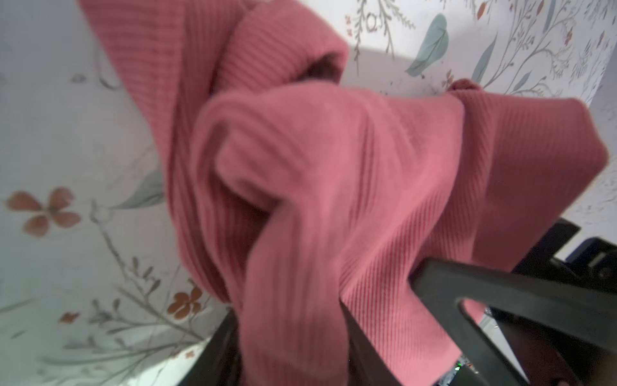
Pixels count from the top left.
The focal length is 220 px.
Taking depth into account, the spot at column 400, row 315 and the spot at column 167, row 193 are 4in apart.
The spot at column 523, row 23 lies at roughly 6in from the camera.
Of the two, the spot at column 400, row 315 and the spot at column 208, row 71, the farther is the spot at column 400, row 315.
The estimated distance from the spot at column 96, row 261 to the spot at column 487, row 132 is 6in.
The spot at column 523, row 23 and the spot at column 208, row 71 sit about 8in from each other.
The spot at column 487, row 132 lies at roughly 4in from the camera.
Of the spot at column 484, row 177 and the spot at column 96, row 261, the more distant from the viewpoint is the spot at column 484, row 177.
